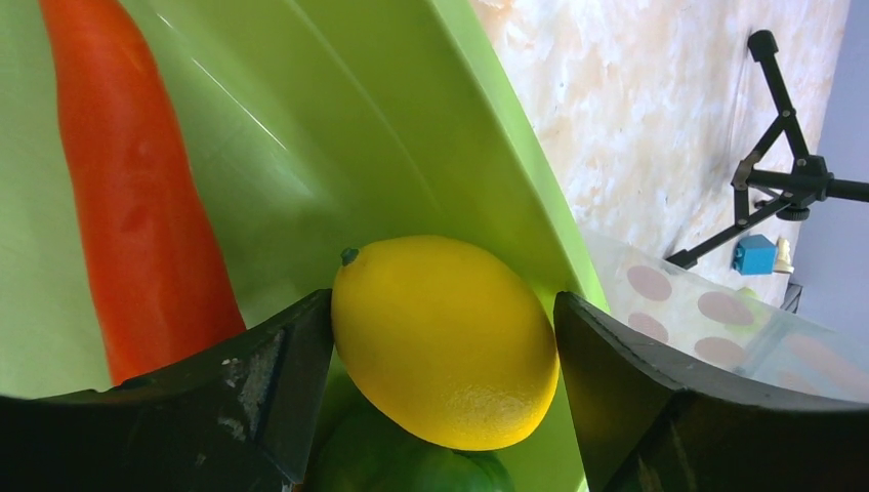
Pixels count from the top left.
gap between jaw tips and the small black tripod at 807,185?
It measures 346 millimetres.
How much farther forward along the tool axis is the lime-green tray at 360,135 than the fingertips?
Approx. 31 millimetres.
How far apart sideways are the gripper tips and the yellow lemon at 445,337, and in what direction?
That's 1 millimetre to the right.
is the gripper right of the lime-green tray at 360,135
Yes
